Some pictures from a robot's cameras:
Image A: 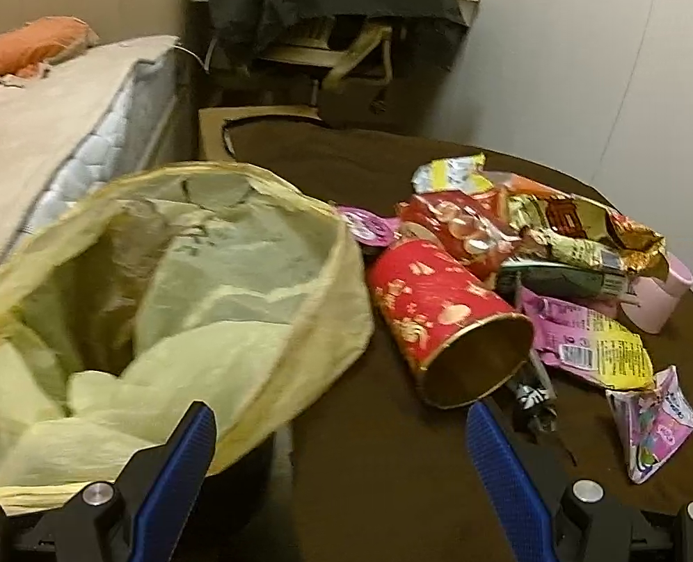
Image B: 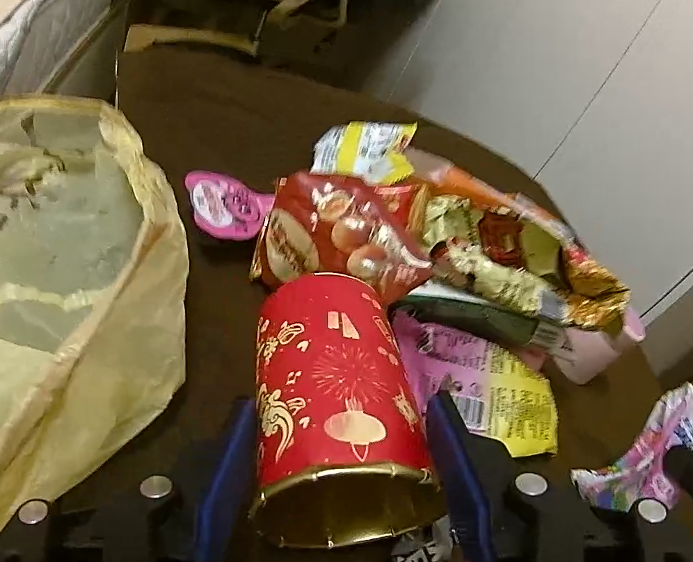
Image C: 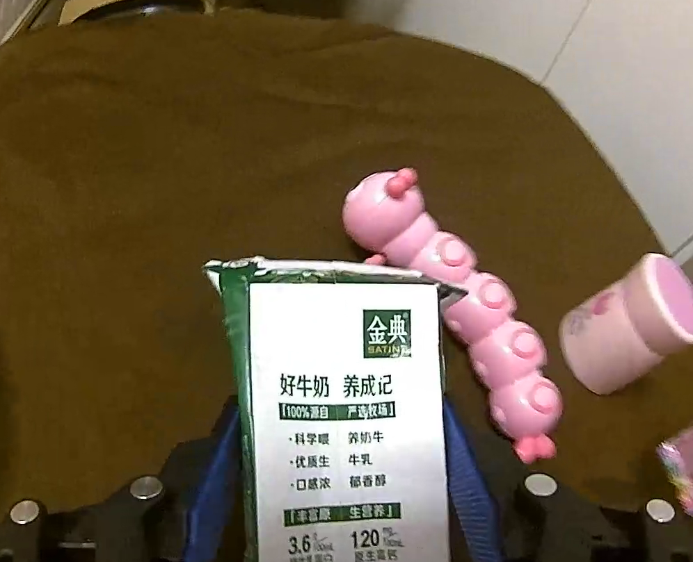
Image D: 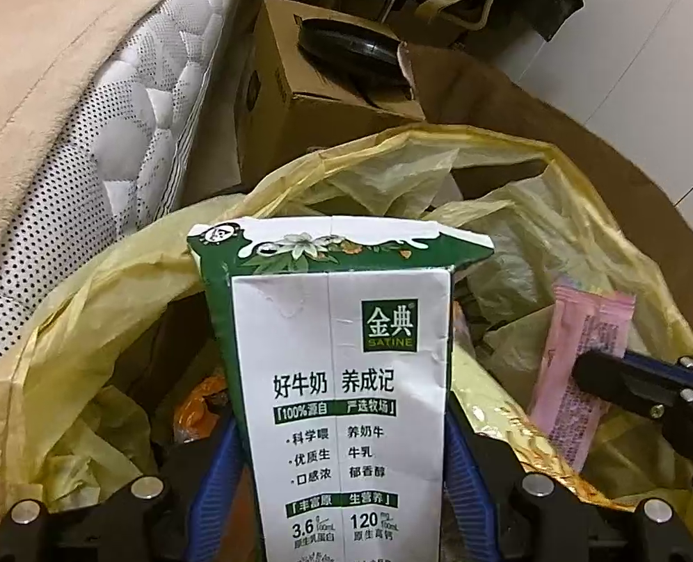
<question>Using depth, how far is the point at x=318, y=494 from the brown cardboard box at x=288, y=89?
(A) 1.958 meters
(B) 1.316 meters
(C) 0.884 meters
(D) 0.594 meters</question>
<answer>(D) 0.594 meters</answer>
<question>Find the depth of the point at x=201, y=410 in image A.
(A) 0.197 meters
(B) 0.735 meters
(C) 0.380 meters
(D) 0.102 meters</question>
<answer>(D) 0.102 meters</answer>
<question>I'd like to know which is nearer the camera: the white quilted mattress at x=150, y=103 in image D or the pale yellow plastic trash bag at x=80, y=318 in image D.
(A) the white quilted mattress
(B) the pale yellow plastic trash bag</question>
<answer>(B) the pale yellow plastic trash bag</answer>
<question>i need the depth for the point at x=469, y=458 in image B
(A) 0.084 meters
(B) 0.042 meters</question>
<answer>(A) 0.084 meters</answer>
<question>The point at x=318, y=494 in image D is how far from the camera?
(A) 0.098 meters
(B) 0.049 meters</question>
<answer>(A) 0.098 meters</answer>
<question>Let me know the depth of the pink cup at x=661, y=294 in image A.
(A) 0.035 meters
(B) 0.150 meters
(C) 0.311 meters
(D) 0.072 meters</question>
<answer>(C) 0.311 meters</answer>
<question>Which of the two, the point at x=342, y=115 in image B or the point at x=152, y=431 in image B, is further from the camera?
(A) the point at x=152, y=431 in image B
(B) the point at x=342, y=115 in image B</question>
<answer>(B) the point at x=342, y=115 in image B</answer>
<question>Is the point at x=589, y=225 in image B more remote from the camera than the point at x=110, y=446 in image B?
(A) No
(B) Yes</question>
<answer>(B) Yes</answer>
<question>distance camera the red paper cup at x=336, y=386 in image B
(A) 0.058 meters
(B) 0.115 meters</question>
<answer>(B) 0.115 meters</answer>
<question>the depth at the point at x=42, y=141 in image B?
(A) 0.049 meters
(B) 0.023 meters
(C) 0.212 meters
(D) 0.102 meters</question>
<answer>(C) 0.212 meters</answer>
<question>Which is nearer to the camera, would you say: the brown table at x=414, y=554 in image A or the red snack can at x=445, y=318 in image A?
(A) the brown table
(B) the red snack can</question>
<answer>(A) the brown table</answer>
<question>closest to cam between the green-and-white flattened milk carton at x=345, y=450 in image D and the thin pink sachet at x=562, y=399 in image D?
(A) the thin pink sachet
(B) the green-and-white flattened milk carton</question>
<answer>(B) the green-and-white flattened milk carton</answer>
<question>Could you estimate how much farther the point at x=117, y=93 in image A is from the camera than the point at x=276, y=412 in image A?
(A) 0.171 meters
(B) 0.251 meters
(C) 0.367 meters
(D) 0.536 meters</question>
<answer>(C) 0.367 meters</answer>
